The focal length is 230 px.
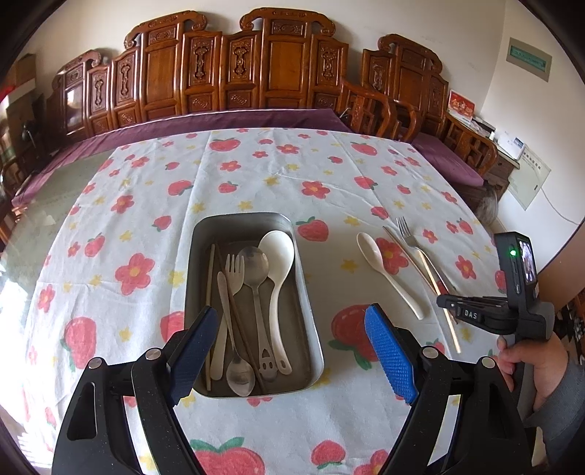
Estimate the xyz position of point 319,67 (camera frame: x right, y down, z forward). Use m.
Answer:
(0.153, -1.019, 0.951)

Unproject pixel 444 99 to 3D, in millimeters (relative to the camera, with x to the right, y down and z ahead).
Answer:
(1101, -1078, 1071)

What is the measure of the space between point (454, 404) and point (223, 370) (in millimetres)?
301

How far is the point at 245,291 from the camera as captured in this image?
270 mm

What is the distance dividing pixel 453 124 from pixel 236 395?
178.0cm

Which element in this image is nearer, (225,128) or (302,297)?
(302,297)

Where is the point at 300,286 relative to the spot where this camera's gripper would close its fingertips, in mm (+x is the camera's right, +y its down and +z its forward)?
(9, 7, 117)

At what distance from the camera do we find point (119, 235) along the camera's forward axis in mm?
303

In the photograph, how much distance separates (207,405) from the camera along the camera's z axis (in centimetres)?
18.1

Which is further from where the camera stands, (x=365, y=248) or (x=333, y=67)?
(x=333, y=67)

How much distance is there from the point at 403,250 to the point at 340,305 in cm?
15.7

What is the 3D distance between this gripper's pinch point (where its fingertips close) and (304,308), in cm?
10.4

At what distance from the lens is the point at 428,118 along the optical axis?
1.166 m

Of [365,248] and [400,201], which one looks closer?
[365,248]

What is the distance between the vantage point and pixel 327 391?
20.5 centimetres

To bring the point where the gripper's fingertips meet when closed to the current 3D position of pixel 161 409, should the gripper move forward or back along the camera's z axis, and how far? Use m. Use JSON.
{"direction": "back", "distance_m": 0.083}

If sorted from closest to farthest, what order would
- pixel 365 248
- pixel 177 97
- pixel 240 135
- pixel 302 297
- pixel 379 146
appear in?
pixel 302 297, pixel 365 248, pixel 240 135, pixel 379 146, pixel 177 97

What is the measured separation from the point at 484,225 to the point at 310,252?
184.3cm

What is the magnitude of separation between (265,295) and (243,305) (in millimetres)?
29

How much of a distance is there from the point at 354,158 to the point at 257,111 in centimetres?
76.8

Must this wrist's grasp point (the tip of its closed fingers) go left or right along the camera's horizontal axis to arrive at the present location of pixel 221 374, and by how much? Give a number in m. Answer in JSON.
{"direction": "left", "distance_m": 0.074}

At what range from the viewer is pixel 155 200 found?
1.187 ft

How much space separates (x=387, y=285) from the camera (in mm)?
300

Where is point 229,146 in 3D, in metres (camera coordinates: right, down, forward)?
(-0.158, -0.255, 0.507)

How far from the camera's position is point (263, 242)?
0.294m

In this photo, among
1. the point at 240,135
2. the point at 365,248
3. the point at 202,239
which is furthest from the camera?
the point at 240,135

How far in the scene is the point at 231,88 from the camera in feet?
3.169
